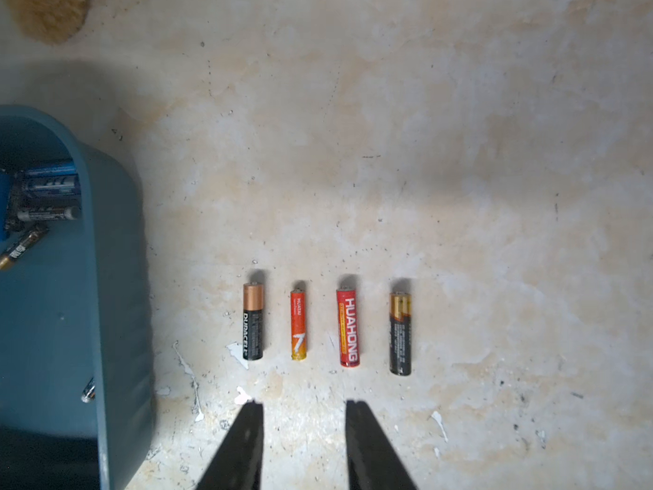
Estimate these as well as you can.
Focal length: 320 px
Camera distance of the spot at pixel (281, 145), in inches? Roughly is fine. 9
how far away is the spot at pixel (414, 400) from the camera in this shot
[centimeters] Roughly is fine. 22
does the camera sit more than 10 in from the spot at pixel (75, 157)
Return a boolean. False
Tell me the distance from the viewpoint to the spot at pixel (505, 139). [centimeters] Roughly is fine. 22
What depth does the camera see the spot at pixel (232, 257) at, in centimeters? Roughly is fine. 22
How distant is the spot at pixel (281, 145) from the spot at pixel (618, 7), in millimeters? 231
